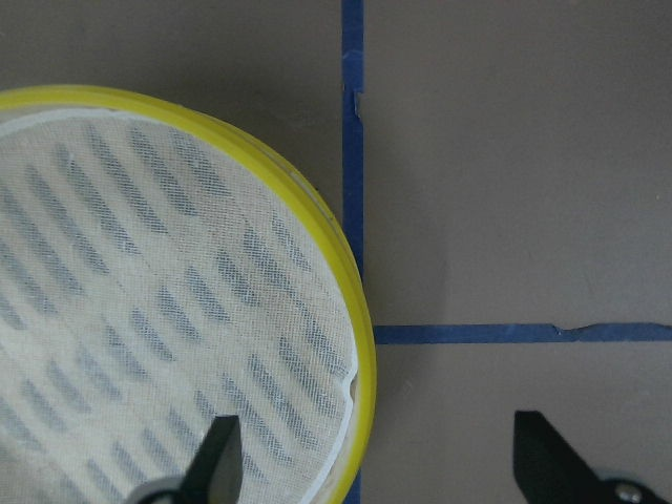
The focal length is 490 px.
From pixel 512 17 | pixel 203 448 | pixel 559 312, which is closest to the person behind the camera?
pixel 203 448

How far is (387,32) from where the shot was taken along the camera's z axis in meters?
0.222

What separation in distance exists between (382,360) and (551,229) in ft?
0.348

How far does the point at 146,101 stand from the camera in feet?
0.587

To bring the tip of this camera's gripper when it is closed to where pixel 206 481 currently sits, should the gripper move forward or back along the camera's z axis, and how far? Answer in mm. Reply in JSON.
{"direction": "back", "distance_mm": 48}

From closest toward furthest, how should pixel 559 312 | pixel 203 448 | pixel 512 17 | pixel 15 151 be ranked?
pixel 203 448 < pixel 15 151 < pixel 512 17 < pixel 559 312

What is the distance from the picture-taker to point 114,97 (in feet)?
0.591

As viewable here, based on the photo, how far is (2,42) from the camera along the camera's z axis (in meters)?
0.221

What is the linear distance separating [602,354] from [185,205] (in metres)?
0.218

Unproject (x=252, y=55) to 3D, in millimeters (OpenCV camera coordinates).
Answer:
(-39, -90, 223)

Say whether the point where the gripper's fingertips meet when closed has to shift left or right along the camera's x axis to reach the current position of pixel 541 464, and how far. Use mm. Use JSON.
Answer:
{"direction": "right", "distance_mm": 41}

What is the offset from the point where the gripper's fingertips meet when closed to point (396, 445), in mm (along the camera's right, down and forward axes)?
(19, 45, 98)

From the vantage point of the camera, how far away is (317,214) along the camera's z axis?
175mm

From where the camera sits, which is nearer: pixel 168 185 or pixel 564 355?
pixel 168 185

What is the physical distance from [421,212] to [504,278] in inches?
2.12

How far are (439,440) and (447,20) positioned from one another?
20.8cm

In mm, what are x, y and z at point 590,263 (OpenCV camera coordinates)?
(125, 5, 243)

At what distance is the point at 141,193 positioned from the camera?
207 mm

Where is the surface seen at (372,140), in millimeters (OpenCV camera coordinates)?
(16, -53, 230)

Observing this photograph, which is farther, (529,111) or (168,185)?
(529,111)

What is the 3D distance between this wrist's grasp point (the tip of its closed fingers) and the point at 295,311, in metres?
0.072

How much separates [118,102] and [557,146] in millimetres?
192

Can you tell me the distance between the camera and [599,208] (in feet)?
0.780

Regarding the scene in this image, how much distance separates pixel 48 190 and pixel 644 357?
0.971 feet

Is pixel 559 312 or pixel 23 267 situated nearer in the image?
pixel 23 267

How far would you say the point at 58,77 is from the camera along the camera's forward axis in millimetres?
224

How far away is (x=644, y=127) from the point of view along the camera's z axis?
23.1 cm
